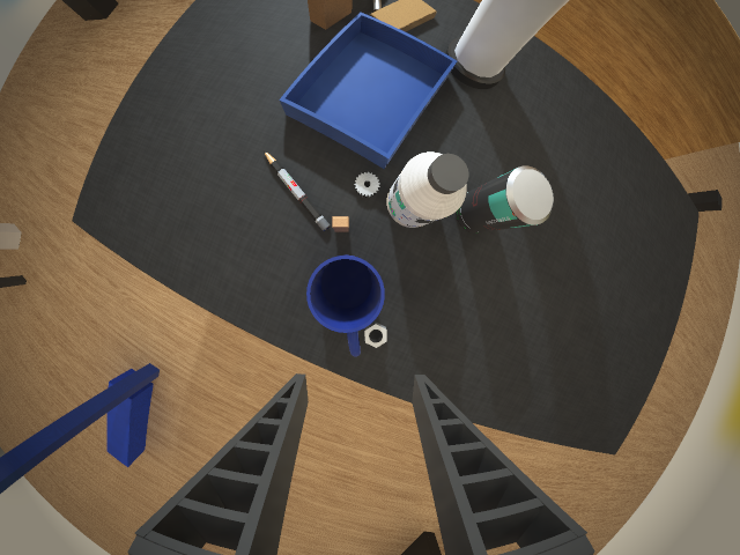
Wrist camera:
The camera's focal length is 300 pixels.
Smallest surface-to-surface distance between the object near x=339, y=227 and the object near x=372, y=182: 0.036 m
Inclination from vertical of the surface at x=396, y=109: 90°
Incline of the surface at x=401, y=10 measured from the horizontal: 0°
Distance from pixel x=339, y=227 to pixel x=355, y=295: 0.095 m
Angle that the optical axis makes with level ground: 84°
